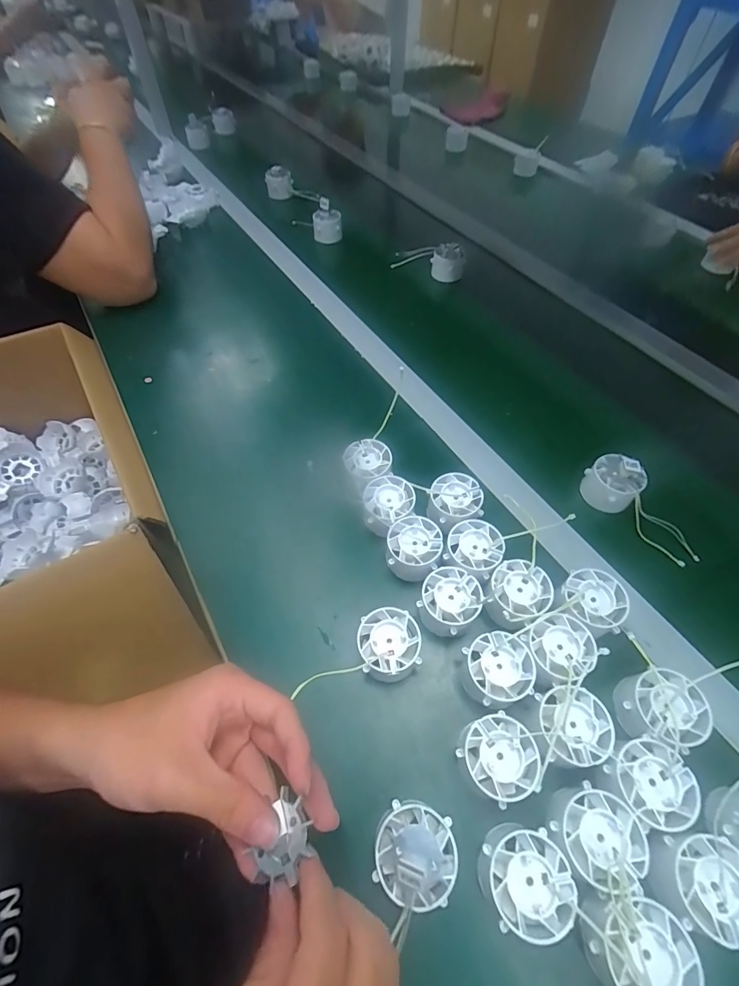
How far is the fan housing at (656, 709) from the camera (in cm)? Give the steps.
Edge pixels: (614, 709), (711, 710)
True size ≈ 7.1 cm
Apparent size = √((711 − 614)² + (710 − 709)²) = 97 px
Focal length ≈ 420 px
Depth = focal length × true size ÷ apparent size = 420 × 7.1 ÷ 97 = 30.7 cm
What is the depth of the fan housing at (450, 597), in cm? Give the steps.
Edge pixels: (449, 566), (449, 637)
True size ≈ 6.1 cm
Apparent size = 637 − 566 = 71 px
Depth = focal length × true size ÷ apparent size = 420 × 6.1 ÷ 71 = 36.1 cm
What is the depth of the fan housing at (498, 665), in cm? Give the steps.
Edge pixels: (498, 630), (498, 709)
True size ≈ 6.2 cm
Apparent size = 709 − 630 = 79 px
Depth = focal length × true size ÷ apparent size = 420 × 6.2 ÷ 79 = 33.0 cm
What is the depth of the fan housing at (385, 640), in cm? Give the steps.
Edge pixels: (389, 607), (389, 683)
True size ≈ 6.1 cm
Apparent size = 683 − 607 = 76 px
Depth = focal length × true size ÷ apparent size = 420 × 6.1 ÷ 76 = 33.7 cm
